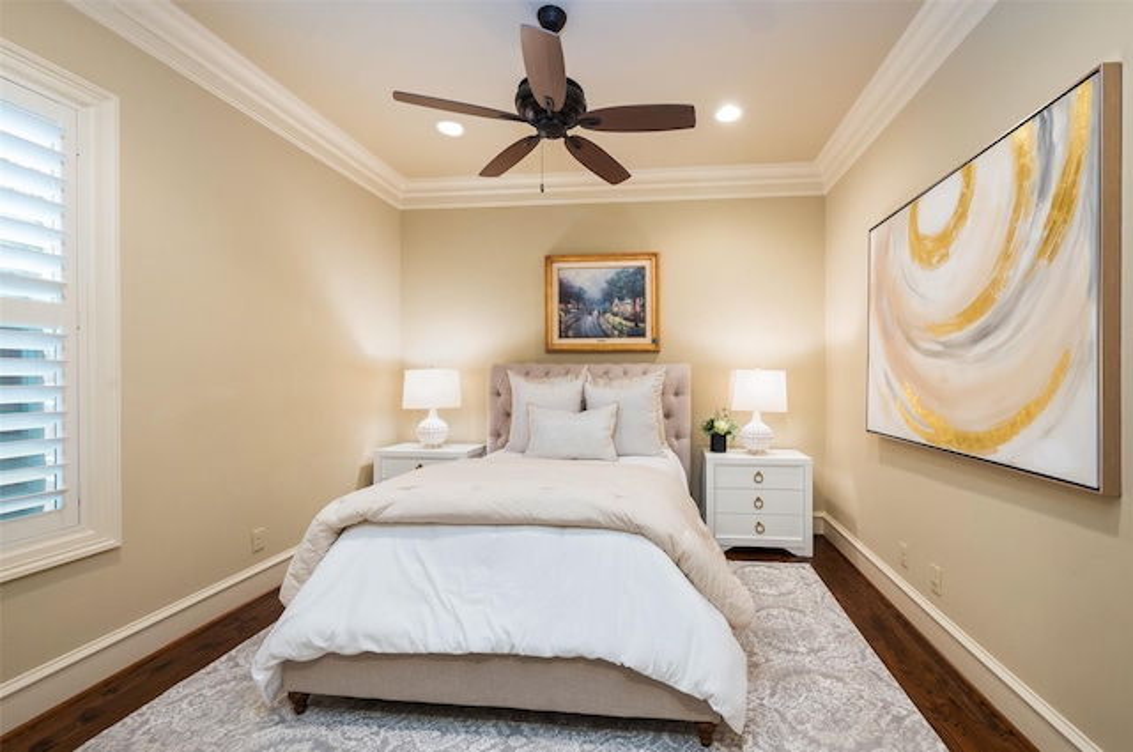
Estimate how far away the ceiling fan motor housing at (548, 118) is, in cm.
232.0
